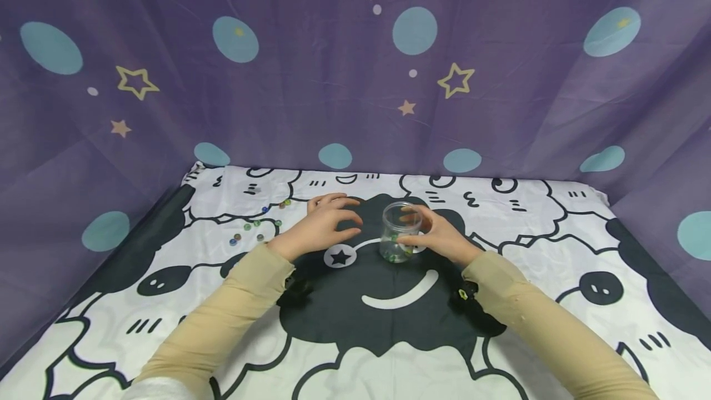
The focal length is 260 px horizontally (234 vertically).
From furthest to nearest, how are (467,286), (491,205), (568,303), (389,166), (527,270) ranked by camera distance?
(389,166) → (491,205) → (527,270) → (568,303) → (467,286)

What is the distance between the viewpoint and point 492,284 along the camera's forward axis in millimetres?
349

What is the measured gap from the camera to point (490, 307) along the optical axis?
1.174 ft

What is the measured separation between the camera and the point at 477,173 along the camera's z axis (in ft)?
2.186

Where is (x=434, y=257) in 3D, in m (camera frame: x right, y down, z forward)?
(0.133, 0.118, 0.491)

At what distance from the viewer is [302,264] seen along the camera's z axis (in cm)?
47.3

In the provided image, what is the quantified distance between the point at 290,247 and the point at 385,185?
0.349 meters

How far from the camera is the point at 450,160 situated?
640 mm

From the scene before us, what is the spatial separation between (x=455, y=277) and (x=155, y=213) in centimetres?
63.5

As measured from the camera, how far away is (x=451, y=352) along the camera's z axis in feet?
1.224

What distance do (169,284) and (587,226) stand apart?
81.2 cm

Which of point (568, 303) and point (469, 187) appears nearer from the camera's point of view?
point (568, 303)

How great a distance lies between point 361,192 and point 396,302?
0.949ft

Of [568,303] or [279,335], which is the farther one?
[568,303]

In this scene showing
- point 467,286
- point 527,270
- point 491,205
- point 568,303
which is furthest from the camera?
point 491,205

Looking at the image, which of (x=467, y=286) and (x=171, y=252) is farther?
(x=171, y=252)

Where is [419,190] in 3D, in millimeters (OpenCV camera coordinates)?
(137, -26, 641)

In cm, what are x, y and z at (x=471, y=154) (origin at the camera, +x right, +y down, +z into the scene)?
(25.3, -11.8, 61.7)

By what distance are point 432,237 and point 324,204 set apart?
0.176 meters

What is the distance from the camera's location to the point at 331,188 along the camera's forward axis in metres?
0.642

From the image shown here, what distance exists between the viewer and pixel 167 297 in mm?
434

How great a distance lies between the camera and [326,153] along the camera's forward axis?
2.149 feet

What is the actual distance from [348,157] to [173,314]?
476 millimetres
